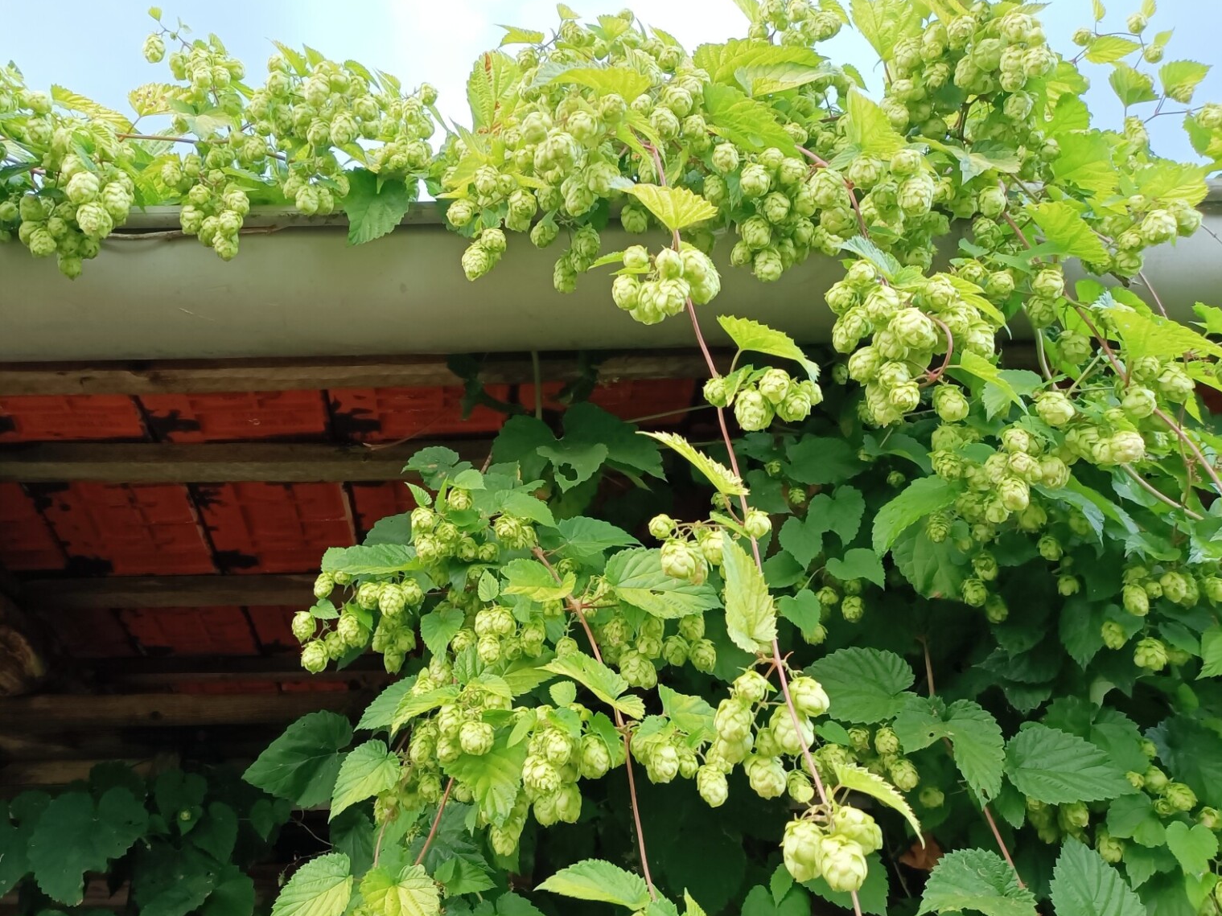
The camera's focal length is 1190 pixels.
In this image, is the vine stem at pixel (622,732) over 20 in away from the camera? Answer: yes
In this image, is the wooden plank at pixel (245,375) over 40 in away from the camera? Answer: yes
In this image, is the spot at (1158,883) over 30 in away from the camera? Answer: yes
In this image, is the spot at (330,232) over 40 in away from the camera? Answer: yes
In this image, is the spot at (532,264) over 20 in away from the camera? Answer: yes
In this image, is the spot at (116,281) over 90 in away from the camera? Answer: no
